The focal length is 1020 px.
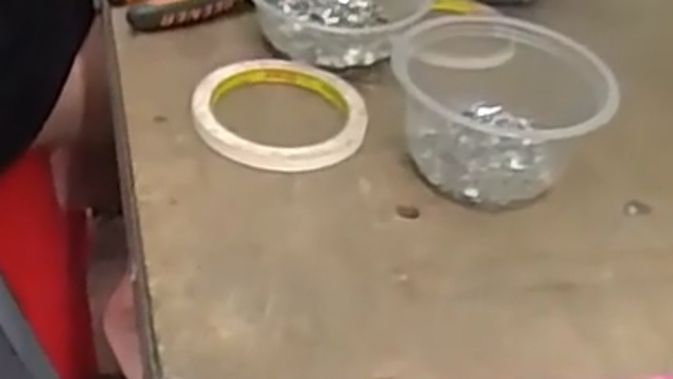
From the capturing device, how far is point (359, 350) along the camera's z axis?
45.3cm

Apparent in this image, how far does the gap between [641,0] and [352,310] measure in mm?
426

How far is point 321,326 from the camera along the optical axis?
1.504 feet

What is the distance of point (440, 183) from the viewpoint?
0.544 meters

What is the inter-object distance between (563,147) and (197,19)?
0.242m

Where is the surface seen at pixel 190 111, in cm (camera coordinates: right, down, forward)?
(-8.1, -4.3, 56.6)

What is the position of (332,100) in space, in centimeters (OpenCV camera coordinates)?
(-0.3, -5.1, 59.7)

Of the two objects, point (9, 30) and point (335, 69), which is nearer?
point (335, 69)

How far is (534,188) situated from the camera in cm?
54.7

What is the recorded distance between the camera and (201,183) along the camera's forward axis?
1.737ft

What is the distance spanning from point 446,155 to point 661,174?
0.131m

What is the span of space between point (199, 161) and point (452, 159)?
0.136 meters

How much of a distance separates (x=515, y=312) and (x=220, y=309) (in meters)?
0.140

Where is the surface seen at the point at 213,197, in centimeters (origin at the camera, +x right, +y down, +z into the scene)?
(-6.3, 0.4, 52.2)

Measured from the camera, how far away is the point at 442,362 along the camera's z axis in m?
0.450

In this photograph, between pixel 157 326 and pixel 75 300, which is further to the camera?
pixel 75 300

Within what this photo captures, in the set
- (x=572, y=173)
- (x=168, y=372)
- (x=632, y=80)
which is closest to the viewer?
(x=168, y=372)

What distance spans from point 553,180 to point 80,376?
86.9cm

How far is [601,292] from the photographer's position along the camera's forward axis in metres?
0.506

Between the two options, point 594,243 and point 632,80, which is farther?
point 632,80

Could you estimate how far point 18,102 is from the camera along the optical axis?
911mm

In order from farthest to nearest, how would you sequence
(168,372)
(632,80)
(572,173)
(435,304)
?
1. (632,80)
2. (572,173)
3. (435,304)
4. (168,372)

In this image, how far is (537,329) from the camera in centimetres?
47.5
